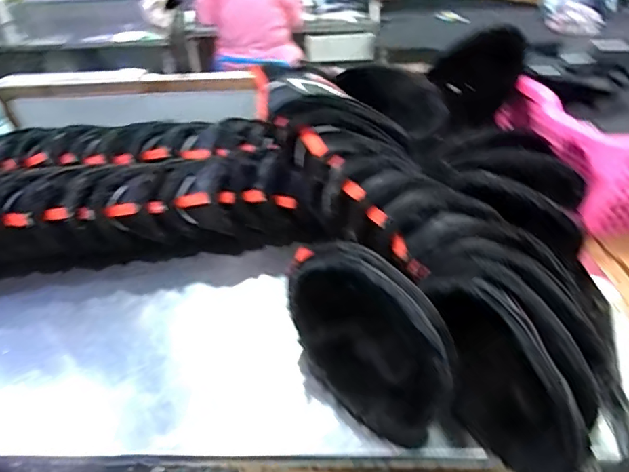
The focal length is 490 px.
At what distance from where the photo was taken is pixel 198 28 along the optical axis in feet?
8.005

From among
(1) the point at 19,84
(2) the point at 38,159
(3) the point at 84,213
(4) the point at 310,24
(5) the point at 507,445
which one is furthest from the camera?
(4) the point at 310,24

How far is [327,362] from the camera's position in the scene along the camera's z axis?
1.821 feet

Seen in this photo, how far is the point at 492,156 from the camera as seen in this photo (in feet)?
2.181

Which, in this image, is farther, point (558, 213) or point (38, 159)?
point (38, 159)

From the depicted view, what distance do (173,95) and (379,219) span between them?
588 mm

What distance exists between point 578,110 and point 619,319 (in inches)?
14.36

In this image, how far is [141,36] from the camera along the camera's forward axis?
237.7 cm

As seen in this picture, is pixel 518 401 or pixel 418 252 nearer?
pixel 518 401

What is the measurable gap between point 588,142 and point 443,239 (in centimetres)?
26.3

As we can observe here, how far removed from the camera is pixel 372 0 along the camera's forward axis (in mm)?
2641

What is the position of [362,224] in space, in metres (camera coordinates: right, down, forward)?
(0.060, -0.014, 0.605)

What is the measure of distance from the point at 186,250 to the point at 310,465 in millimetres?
398

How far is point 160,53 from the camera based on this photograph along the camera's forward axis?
2.367 meters

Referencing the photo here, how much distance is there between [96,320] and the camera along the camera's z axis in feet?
2.134

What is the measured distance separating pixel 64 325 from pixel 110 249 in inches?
5.71

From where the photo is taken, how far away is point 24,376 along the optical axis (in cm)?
57.4

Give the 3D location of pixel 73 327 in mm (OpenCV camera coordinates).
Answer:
(-315, 120, 640)

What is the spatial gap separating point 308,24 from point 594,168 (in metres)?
2.103

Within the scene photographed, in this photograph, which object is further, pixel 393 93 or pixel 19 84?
pixel 19 84

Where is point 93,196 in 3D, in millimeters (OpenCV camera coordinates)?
(-321, -58, 713)

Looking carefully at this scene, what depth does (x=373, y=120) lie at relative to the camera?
64.8 cm

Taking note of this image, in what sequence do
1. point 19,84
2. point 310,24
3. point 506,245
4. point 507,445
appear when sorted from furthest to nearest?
1. point 310,24
2. point 19,84
3. point 506,245
4. point 507,445
